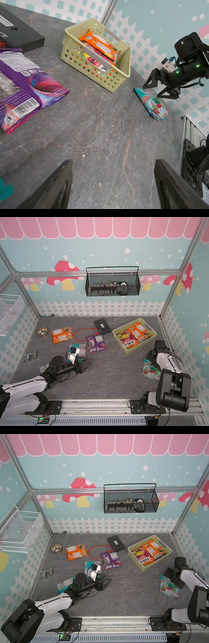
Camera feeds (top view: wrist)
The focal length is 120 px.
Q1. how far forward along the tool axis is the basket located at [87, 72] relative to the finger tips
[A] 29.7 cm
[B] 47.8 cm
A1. [A]

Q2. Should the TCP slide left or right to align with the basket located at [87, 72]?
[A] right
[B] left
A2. [B]

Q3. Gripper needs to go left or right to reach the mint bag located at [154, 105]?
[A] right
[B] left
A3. [A]

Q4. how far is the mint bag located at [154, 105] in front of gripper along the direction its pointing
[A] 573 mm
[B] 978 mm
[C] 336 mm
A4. [C]

